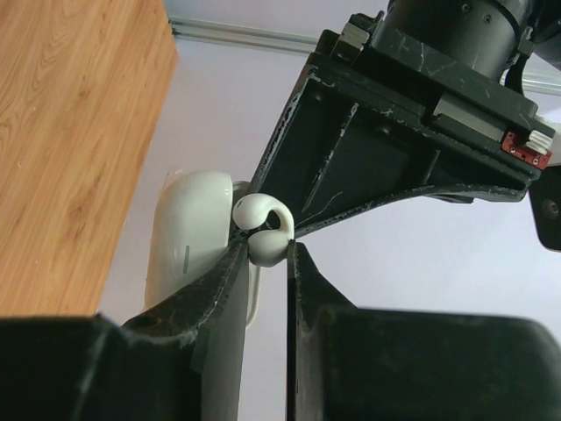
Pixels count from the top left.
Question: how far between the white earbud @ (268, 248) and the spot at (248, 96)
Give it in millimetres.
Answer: 707

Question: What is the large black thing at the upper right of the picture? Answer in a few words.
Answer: Another robot's arm or gripper

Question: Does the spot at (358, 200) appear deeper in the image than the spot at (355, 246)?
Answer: no

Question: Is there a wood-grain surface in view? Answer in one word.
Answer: Yes

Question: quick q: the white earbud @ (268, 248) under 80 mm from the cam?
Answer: no

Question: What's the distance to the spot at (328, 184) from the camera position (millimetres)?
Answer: 156

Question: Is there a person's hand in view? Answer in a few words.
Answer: No, no hand is visible

